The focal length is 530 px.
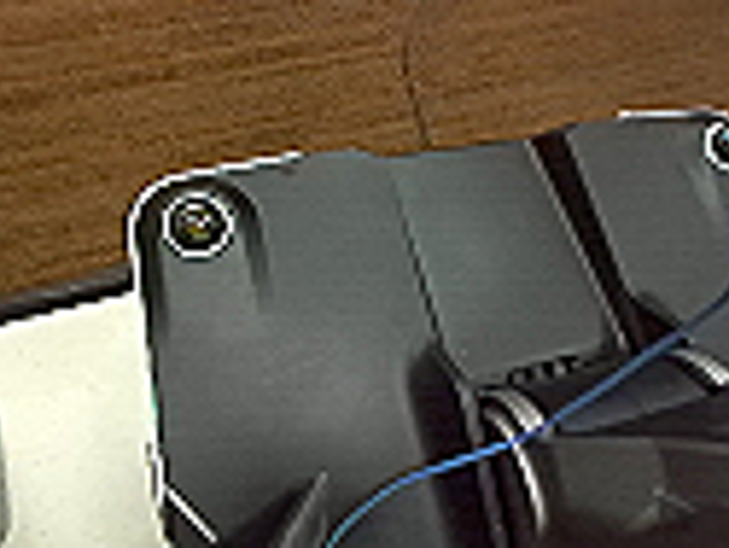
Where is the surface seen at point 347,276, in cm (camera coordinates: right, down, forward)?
(-1.5, 0.3, 45.5)

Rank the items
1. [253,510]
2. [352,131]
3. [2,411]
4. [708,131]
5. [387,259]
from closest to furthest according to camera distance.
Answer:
1. [253,510]
2. [387,259]
3. [708,131]
4. [2,411]
5. [352,131]

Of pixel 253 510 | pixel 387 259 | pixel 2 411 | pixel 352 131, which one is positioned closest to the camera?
pixel 253 510

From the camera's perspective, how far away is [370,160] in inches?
19.29

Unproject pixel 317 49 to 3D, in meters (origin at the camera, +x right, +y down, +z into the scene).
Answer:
(-0.070, -0.342, 0.810)

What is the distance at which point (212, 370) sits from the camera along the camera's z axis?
0.423m

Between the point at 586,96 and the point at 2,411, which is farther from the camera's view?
the point at 586,96

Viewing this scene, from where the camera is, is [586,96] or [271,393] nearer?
[271,393]

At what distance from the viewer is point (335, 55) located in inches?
32.01

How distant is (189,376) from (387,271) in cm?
18.1

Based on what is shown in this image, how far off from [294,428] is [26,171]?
1.769 ft

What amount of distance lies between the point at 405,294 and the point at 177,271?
7.40 inches

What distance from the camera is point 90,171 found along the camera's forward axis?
71.7cm

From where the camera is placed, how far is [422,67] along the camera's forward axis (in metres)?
0.819

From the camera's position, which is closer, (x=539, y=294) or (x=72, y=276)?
(x=539, y=294)

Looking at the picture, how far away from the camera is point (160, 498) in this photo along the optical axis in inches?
15.18

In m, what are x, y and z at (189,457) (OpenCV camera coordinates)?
(-0.130, 0.138, 0.405)

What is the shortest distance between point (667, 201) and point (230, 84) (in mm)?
593

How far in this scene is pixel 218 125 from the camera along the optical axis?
749mm

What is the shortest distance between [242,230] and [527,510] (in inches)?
12.04

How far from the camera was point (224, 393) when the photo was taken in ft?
1.375

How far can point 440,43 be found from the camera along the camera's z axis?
0.848 metres

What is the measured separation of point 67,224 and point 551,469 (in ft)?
2.127
